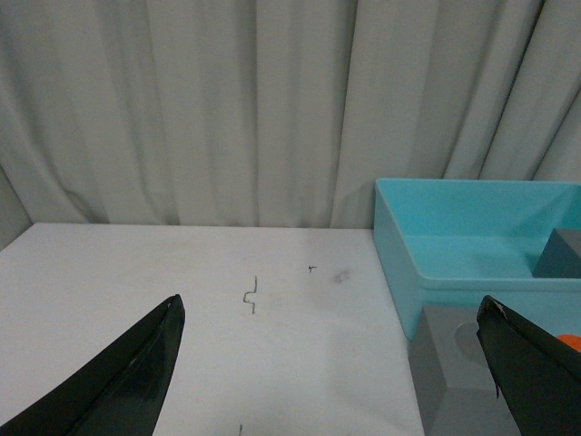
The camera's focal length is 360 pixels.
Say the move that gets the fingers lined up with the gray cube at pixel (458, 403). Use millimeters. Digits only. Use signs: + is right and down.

[124, 195]

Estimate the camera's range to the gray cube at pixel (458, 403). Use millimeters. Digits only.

283

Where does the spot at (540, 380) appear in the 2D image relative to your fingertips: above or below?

below

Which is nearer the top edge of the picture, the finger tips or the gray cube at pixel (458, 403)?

the finger tips

